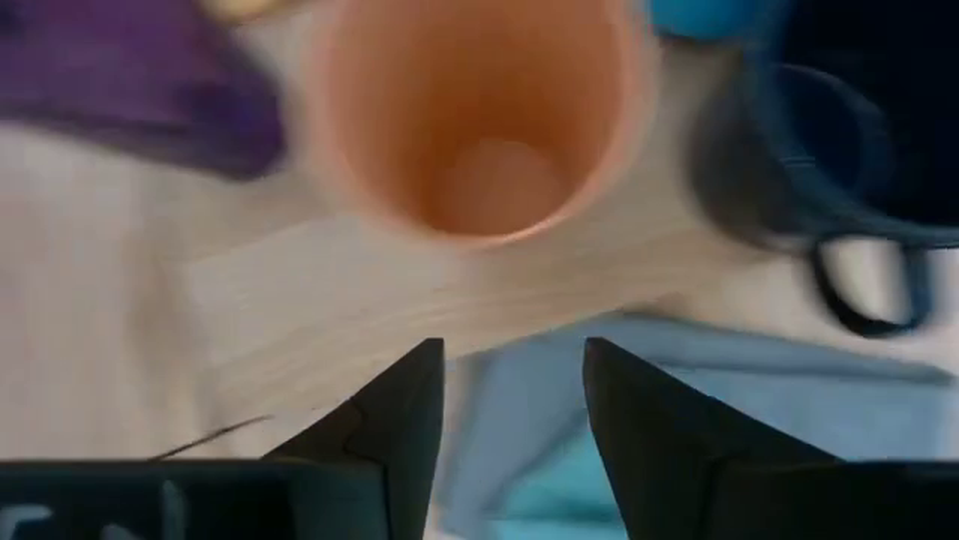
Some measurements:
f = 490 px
Q1. Should a centred tool travel away from or towards the right side of the frame to grab the handle at (871, 327)?
A1. towards

Q2. When a scanner sweeps this picture from top to bottom, does it reach the handle at (871, 327) later than the orange cup at (451, 173)?
A2. yes

Q3. Shove the handle at (871, 327) away from the orange cup at (451, 173): does it go right or left in this picture?
A3. right

